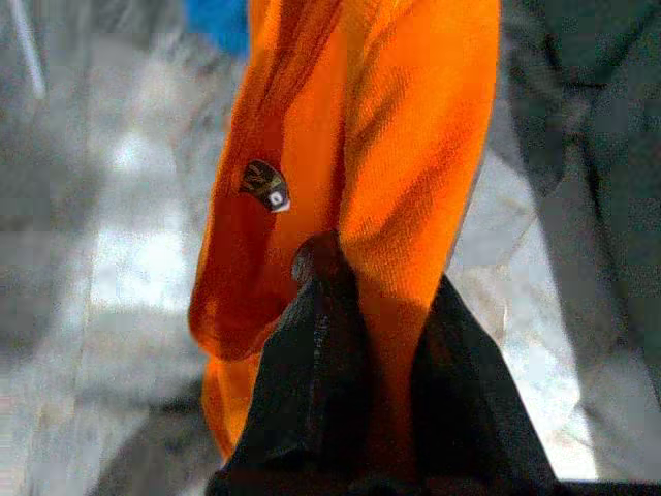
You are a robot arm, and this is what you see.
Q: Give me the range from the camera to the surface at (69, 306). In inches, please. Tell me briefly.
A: Around 27.5 inches.
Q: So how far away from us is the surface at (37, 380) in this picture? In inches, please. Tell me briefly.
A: Depth: 25.5 inches.
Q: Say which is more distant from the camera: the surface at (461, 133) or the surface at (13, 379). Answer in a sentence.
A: I'd go with the surface at (13, 379).
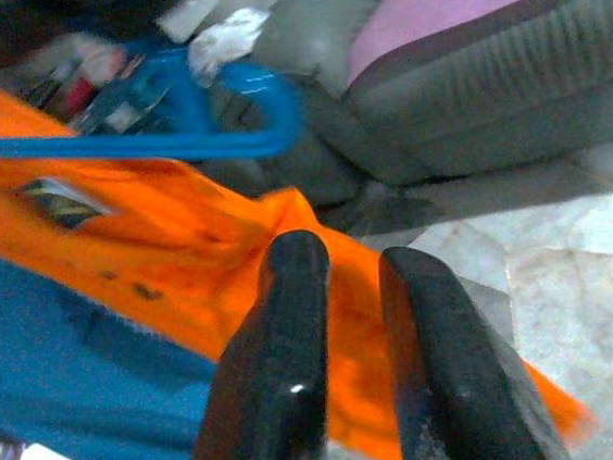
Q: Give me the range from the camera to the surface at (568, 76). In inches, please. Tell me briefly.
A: Around 29.2 inches.
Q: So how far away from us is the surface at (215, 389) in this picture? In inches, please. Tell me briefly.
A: Depth: 2.6 inches.
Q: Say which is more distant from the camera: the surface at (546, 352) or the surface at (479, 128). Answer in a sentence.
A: I'd go with the surface at (479, 128).
